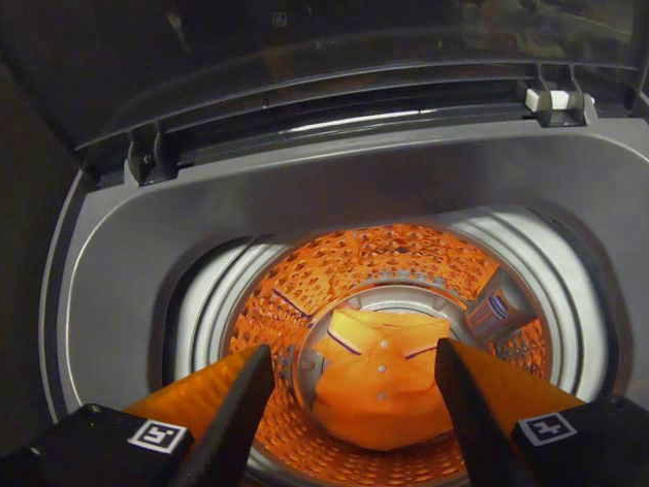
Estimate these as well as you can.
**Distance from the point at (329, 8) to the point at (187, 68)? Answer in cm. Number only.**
9.6

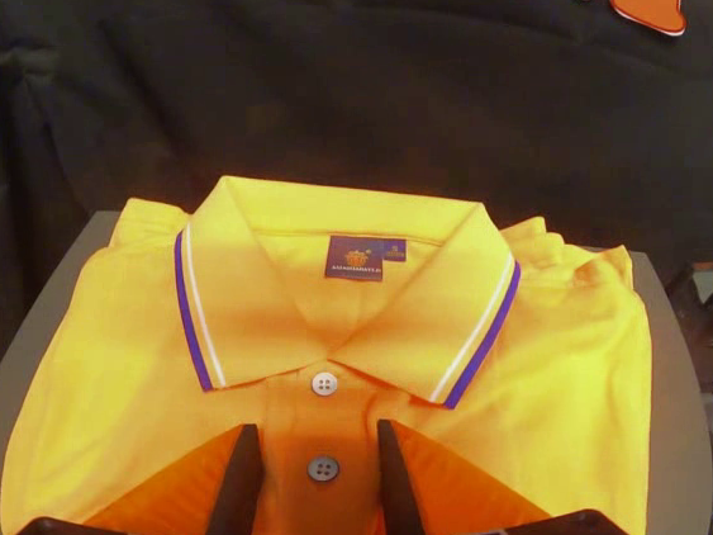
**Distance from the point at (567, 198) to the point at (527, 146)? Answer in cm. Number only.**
16.4

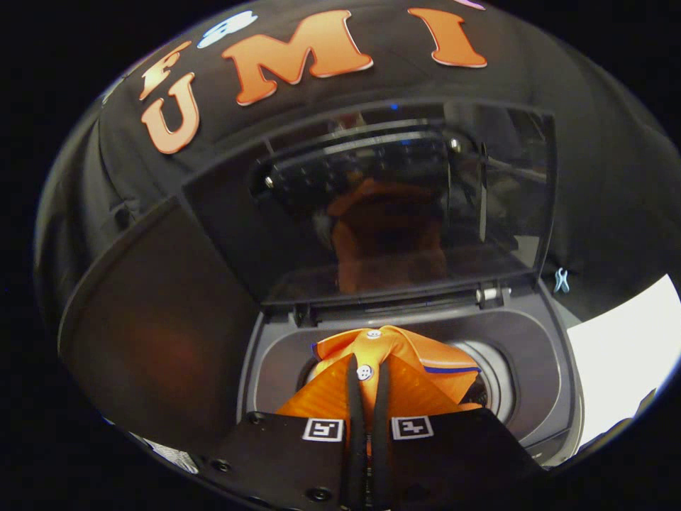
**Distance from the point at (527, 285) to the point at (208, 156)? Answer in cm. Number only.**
90.8

